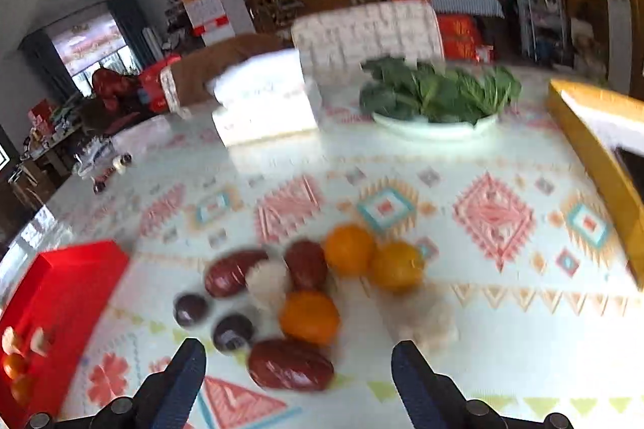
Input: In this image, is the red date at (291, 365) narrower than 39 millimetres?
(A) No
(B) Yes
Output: (B)
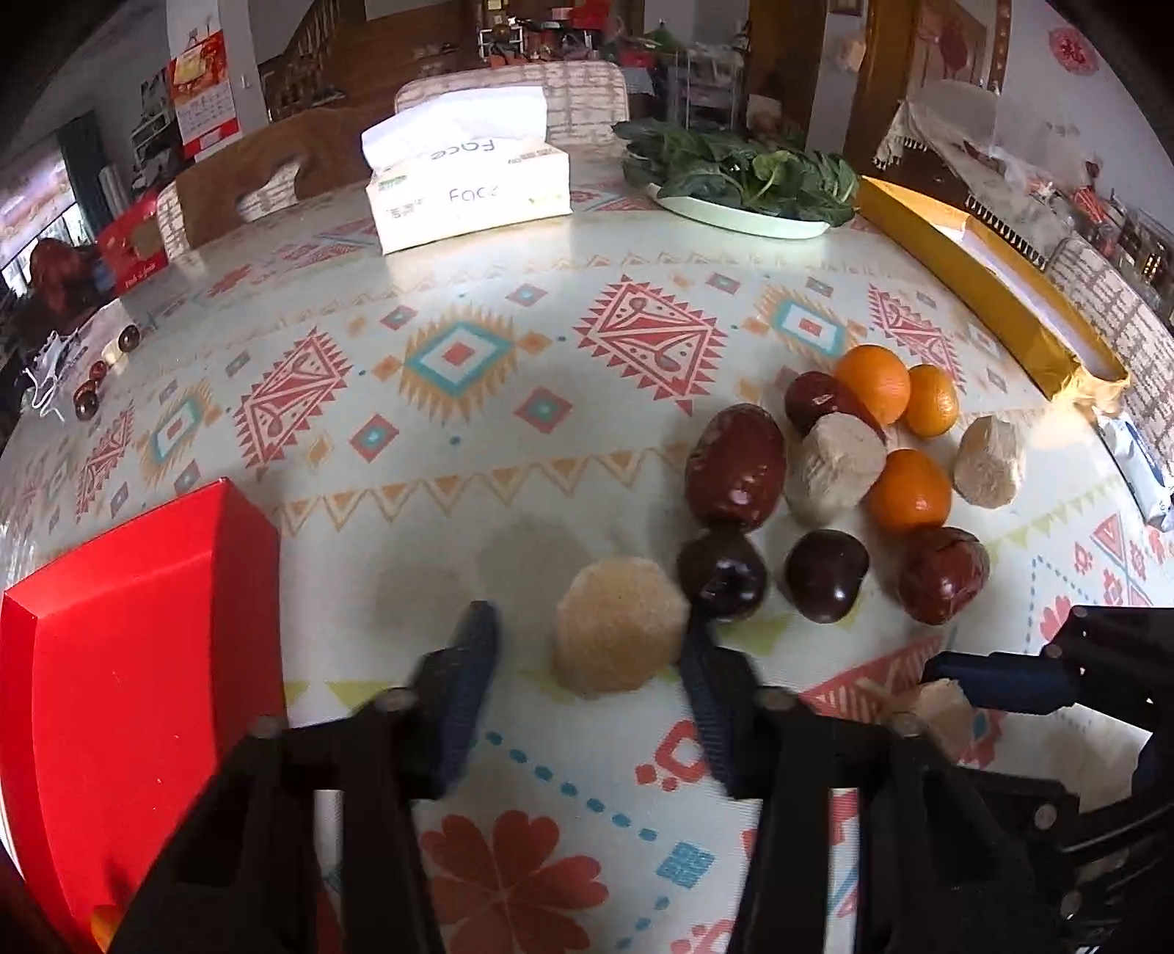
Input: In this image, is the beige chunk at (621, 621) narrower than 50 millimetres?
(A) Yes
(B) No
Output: (A)
